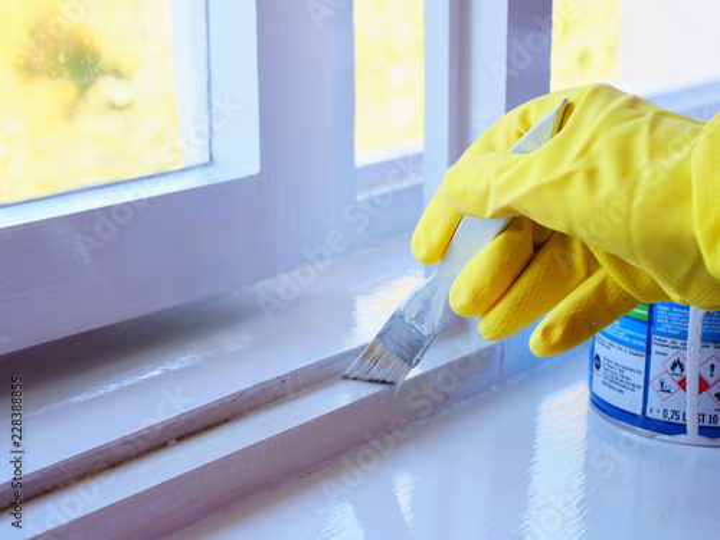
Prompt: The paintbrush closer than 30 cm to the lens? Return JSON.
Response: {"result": false}

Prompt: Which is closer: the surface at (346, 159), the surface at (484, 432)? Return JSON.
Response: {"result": "surface at (484, 432)"}

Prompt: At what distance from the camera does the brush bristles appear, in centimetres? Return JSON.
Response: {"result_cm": 72.7}

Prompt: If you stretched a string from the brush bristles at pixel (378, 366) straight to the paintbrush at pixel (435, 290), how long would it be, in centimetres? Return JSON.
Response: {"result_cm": 7.4}

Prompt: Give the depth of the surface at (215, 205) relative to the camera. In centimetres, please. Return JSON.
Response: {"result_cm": 75.0}

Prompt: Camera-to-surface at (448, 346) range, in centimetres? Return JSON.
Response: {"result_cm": 78.4}

